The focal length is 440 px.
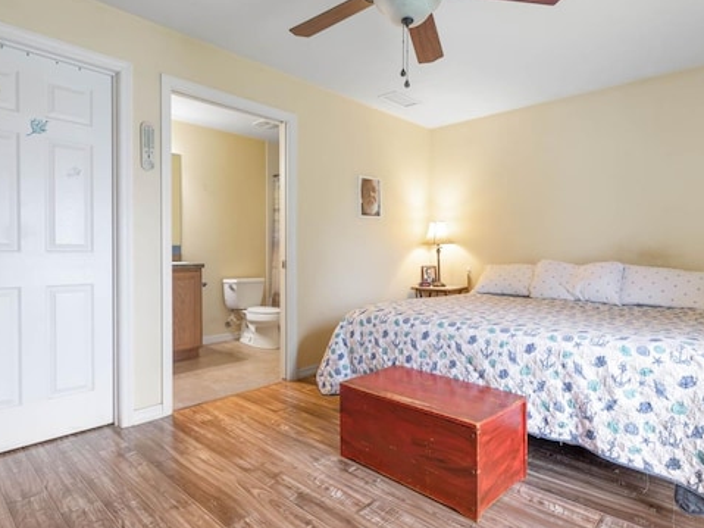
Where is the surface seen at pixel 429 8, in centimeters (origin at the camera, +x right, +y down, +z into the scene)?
(31, -101, 171)

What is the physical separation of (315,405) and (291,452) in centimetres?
71

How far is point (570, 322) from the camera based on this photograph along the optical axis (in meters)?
2.37

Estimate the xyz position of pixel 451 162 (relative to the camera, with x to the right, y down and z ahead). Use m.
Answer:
(1.07, -1.09, 4.67)

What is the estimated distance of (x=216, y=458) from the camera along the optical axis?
2.20m

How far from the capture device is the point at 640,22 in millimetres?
2551

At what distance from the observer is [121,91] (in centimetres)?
253

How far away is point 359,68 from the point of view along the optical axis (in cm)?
326

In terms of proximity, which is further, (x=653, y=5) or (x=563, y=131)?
(x=563, y=131)

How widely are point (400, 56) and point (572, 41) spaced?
1.12 m

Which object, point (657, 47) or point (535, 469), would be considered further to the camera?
point (657, 47)

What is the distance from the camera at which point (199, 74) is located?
114 inches

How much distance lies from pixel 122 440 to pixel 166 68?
221 cm

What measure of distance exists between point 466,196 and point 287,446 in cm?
319

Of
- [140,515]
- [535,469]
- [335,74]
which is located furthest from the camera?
[335,74]

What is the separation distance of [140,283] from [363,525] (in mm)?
1863

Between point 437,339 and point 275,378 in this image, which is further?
point 275,378

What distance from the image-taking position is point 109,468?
209 cm

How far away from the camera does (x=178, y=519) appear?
66.6 inches

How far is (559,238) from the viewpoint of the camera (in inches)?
154

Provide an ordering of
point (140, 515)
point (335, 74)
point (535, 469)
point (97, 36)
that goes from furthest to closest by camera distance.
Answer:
1. point (335, 74)
2. point (97, 36)
3. point (535, 469)
4. point (140, 515)

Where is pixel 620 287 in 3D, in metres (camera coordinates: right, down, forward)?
(1.95, 0.17, 3.16)

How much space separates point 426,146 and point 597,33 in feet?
7.44
